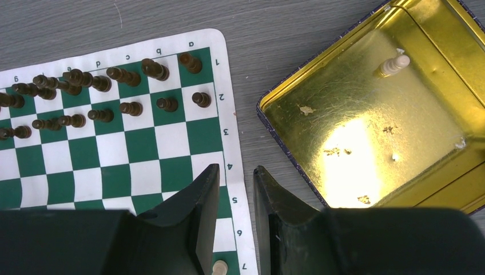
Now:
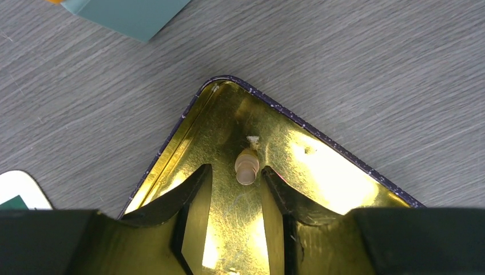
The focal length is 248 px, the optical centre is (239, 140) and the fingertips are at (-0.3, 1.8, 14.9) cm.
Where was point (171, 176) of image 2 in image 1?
[330, 61]
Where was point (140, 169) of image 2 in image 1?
[306, 53]
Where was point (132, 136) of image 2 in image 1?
[310, 28]
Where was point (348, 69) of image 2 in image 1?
out of view
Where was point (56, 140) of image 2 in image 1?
[254, 16]
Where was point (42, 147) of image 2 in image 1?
[241, 18]
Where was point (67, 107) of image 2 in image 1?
out of view
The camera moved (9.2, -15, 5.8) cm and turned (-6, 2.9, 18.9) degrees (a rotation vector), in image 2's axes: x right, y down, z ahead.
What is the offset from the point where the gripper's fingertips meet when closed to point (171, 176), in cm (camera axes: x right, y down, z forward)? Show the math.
In image 1: (330, 61)
Lens distortion: small
Without the rotation = (330, 61) rotated by (6, -2.9, -18.9) degrees = (284, 9)
Shift in y = 9 − 176 = -167 px
Pixels from centre = 9 − 140 = -131 px
Depth = (focal length × move down − pixels from centre × move ahead) / shift = (248 × (-15) − (-131) × 5.8) / (-167) = (-3720 − (-759.8)) / (-167) = -2960.2 / (-167) = 17.7 cm
Right of the camera = (x − centre x) × depth / focal length = (171 − 239) × 17.7 / 248 = -4.9 cm
Down from the camera = (y − centre y) × depth / focal length = (176 − 140) × 17.7 / 248 = 2.6 cm
Offset = (right, down, depth) − fingertips = (-4.9, 2.6, 17.7) − (-0.3, 1.8, 14.9) = (-4.6, 0.8, 2.8) cm
Between the fingers? no
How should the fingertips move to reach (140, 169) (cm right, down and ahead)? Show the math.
In image 1: (306, 53)
Lens distortion: small
Without the rotation = (306, 53) rotated by (6, -2.9, -18.9) degrees = (259, 8)
Shift in y = 8 − 169 = -161 px
Pixels from centre = 8 − 140 = -132 px
Depth = (focal length × move down − pixels from centre × move ahead) / shift = (248 × (-15) − (-132) × 5.8) / (-161) = (-3720 − (-765.6)) / (-161) = -2954.4 / (-161) = 18.4 cm
Right of the camera = (x − centre x) × depth / focal length = (140 − 239) × 18.4 / 248 = -7.3 cm
Down from the camera = (y − centre y) × depth / focal length = (169 − 140) × 18.4 / 248 = 2.2 cm
Offset = (right, down, depth) − fingertips = (-7.3, 2.2, 18.4) − (-0.3, 1.8, 14.9) = (-7.0, 0.4, 3.5) cm
Between the fingers? no
